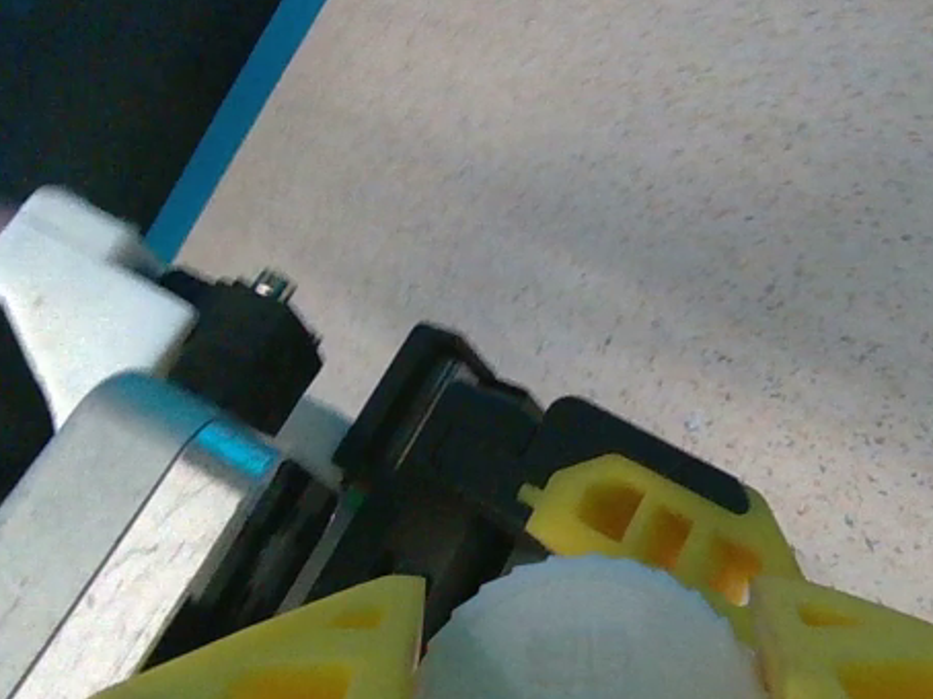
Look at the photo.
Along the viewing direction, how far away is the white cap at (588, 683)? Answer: Approx. 7.8 cm
